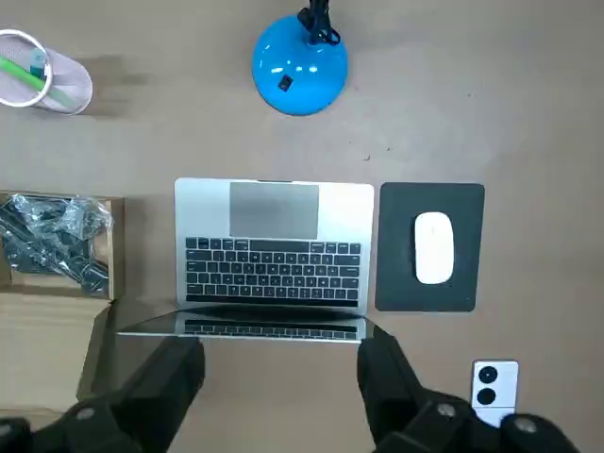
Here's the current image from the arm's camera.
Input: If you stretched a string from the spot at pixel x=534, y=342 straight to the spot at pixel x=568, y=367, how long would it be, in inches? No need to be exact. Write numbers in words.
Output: three inches
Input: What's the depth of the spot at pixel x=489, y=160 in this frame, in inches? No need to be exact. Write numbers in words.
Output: twenty-two inches
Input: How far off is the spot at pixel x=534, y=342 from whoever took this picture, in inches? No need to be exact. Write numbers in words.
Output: twenty-four inches
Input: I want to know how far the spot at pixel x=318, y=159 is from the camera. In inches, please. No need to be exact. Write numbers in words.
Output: twenty-two inches
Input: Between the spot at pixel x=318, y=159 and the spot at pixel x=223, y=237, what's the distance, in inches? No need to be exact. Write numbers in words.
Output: eight inches
